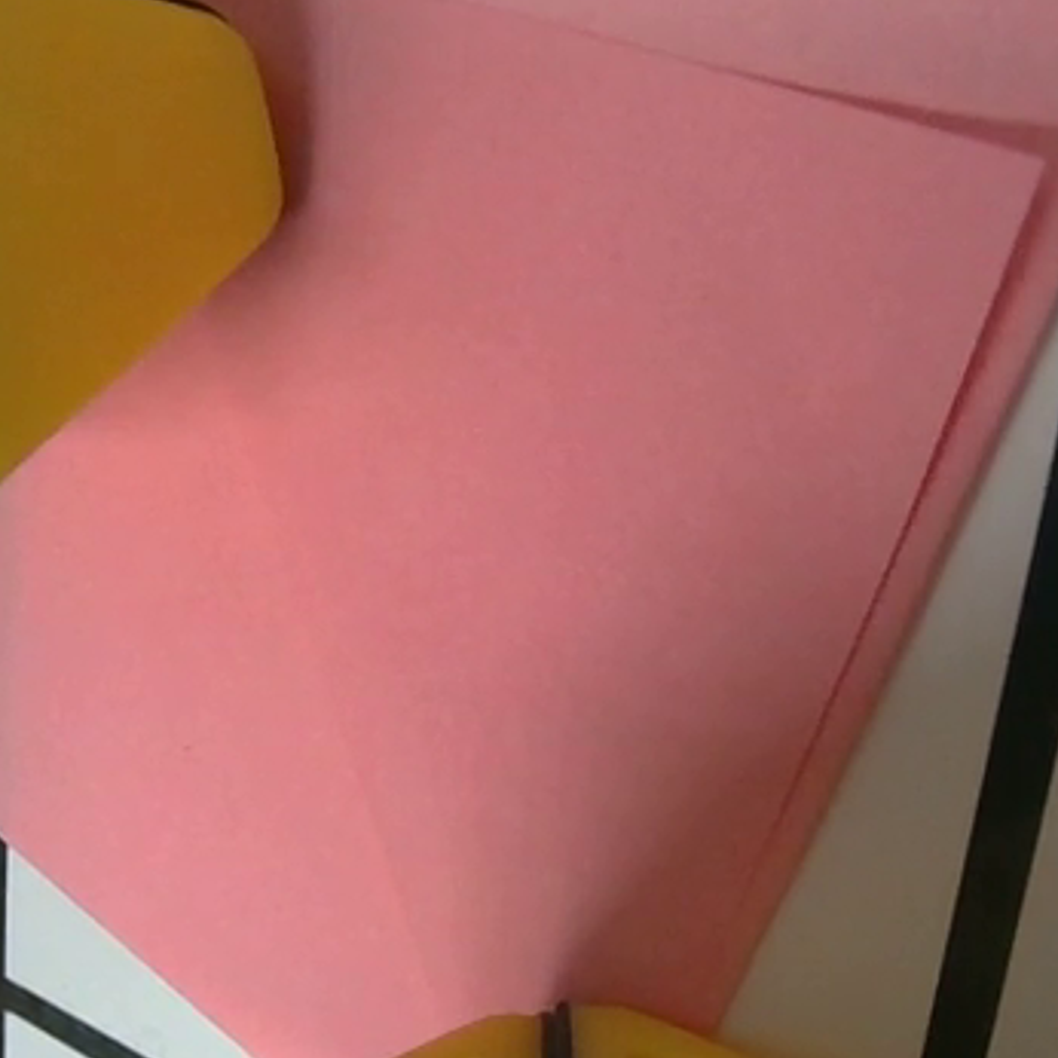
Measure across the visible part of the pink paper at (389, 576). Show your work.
Physical size: about 9.1 cm
Endpoints: (259, 1053), (539, 27)
Size in pixels = sqrt((539 - 259)^2 + (1053 - 27)^2) = 1064 px
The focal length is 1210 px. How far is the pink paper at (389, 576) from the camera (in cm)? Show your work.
Distance = focal length * physical size / size in pixels = 1210 * 9.1 / 1064 = 10.3 cm
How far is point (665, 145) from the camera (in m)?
0.08
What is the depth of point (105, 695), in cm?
11.9
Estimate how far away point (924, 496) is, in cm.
7.6
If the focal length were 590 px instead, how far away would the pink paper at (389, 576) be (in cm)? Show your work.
Distance = focal length * physical size / size in pixels = 590 * 9.1 / 1064 = 5.0 cm
